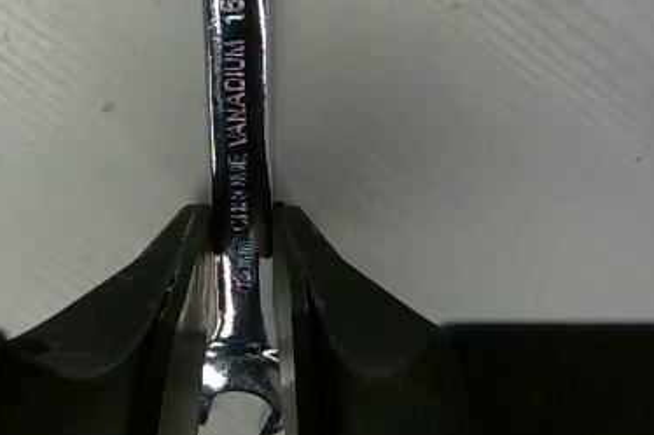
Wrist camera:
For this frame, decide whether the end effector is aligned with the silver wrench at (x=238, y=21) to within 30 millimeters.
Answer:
No.
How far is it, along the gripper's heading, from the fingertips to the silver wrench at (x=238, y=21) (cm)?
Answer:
1.8 centimeters.
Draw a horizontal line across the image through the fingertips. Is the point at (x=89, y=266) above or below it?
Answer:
Below.
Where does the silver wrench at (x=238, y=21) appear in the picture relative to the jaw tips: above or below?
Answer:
Above.
